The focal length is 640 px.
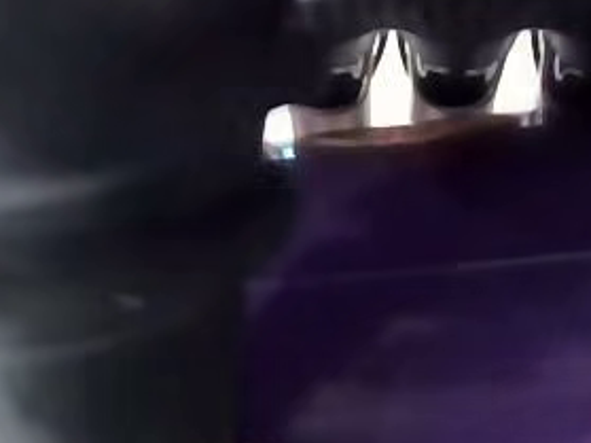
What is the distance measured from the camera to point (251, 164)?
5.8cm

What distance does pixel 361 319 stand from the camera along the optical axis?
0.077 meters

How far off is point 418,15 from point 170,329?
0.140ft

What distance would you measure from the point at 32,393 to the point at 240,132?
0.028m

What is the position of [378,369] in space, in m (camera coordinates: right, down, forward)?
(0.010, 0.018, 0.076)

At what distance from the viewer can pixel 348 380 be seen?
77 mm

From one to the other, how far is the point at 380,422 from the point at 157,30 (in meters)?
0.051

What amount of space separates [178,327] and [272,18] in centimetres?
2.6

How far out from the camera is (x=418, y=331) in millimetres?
76

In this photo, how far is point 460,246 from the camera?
0.078 metres

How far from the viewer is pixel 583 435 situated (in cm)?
7.3

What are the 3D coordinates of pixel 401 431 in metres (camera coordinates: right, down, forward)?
(0.013, 0.026, 0.076)

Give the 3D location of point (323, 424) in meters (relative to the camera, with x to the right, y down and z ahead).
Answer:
(0.003, 0.025, 0.077)

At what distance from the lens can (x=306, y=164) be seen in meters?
0.094

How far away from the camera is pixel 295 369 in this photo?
0.254 feet

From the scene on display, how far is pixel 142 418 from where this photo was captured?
0.191 feet
